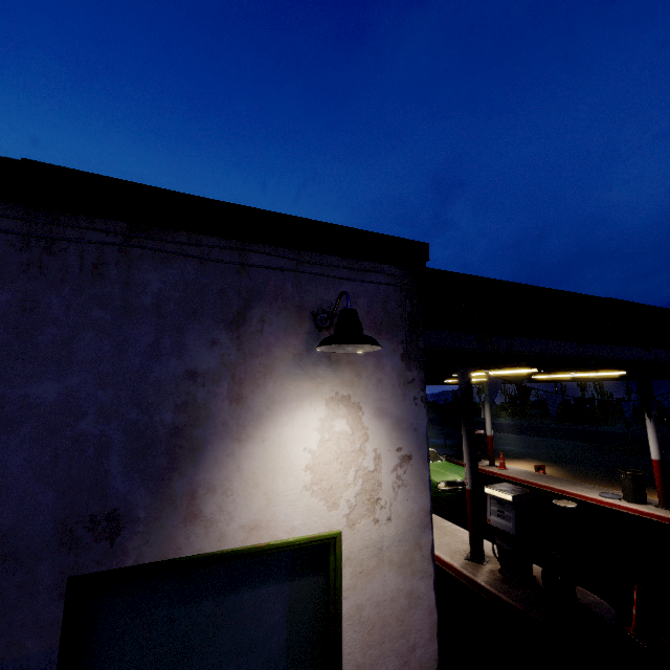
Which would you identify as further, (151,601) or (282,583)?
(282,583)

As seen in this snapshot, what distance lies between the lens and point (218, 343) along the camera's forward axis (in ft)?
8.17

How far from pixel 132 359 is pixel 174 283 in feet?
1.98

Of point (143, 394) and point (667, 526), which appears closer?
point (143, 394)

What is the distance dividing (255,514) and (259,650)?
2.98 feet

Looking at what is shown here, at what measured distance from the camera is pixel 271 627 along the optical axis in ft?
7.80

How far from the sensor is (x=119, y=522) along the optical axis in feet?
6.88

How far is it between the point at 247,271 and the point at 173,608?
7.74 ft

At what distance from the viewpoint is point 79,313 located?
2.19 metres

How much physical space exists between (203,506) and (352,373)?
4.81 ft

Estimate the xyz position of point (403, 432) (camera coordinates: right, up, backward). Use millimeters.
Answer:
(610, -871, -2980)

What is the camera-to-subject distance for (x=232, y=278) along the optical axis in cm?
261

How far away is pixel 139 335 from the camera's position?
230cm

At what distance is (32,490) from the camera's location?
6.44 ft

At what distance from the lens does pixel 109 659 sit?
202 centimetres

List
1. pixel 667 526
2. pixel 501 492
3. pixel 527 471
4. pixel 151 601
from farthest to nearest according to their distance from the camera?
pixel 527 471 → pixel 667 526 → pixel 501 492 → pixel 151 601

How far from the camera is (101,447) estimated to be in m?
2.12

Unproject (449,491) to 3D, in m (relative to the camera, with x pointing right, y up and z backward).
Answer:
(3.69, -5.04, -10.78)

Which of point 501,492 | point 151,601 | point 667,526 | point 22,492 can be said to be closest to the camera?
point 22,492

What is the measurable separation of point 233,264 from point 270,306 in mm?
427

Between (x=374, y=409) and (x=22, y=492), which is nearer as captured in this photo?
(x=22, y=492)

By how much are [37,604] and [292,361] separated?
6.68ft

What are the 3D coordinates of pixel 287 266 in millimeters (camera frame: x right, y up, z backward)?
(-398, 573, -2801)
